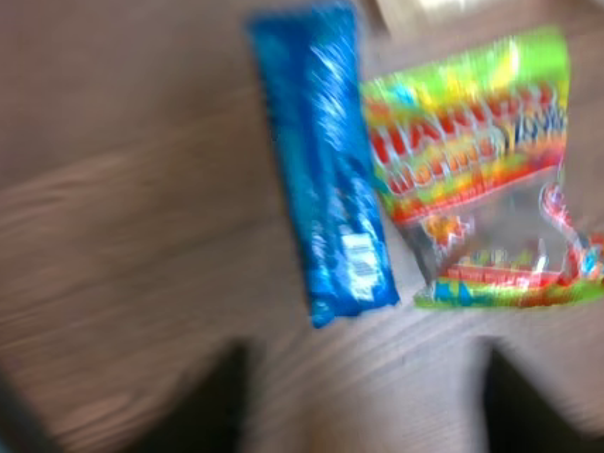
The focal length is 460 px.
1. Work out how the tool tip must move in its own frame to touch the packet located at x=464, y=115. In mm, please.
right: 60 mm / up: 1 mm / forward: 182 mm
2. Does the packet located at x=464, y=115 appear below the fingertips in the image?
no
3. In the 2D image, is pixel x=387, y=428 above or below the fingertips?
below
